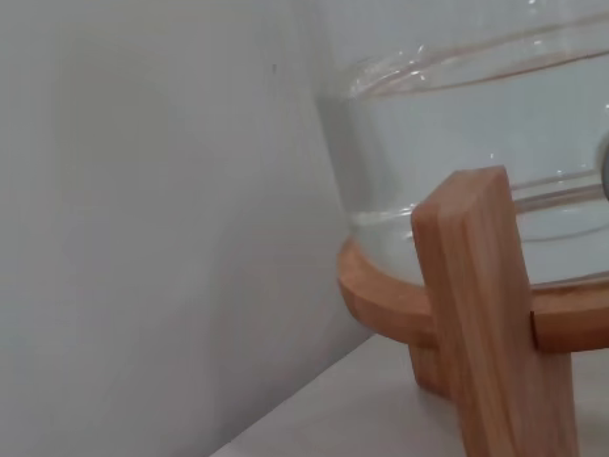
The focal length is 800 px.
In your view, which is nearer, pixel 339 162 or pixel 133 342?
pixel 339 162

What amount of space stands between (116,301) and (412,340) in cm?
16.3

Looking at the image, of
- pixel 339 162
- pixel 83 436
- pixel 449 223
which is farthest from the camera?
pixel 83 436

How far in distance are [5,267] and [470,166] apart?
0.188 m

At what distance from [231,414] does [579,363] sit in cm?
17.2

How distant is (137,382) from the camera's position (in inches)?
14.22

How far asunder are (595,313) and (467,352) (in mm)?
40

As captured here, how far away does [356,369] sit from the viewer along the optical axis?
427 mm

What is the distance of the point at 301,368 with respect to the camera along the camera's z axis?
437 mm

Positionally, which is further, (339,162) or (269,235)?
(269,235)

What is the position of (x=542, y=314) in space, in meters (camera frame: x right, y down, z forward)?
(0.063, 0.023, 0.209)

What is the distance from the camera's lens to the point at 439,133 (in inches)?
8.78

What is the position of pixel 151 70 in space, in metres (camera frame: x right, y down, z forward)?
(-0.067, -0.069, 0.355)

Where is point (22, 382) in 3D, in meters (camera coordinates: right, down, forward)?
(-0.112, 0.062, 0.322)

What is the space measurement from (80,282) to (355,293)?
134mm

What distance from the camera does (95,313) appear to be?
343mm

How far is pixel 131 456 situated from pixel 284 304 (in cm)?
11.1

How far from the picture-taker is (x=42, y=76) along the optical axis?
0.319m

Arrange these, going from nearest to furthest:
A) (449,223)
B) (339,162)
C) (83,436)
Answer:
(449,223), (339,162), (83,436)

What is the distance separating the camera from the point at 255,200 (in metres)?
0.405

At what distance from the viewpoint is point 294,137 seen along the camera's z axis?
1.385 ft

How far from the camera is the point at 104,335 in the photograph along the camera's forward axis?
0.348 metres
